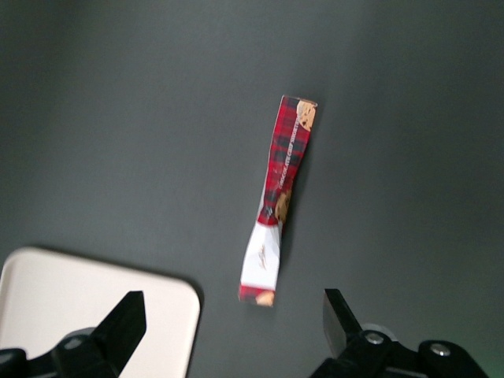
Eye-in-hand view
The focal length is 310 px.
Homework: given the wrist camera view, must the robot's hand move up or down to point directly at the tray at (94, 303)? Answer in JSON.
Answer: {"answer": "down"}
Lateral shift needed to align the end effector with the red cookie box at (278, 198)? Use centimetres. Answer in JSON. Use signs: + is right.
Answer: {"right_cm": 4}
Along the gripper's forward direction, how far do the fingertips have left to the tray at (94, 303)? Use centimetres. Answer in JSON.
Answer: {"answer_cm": 27}
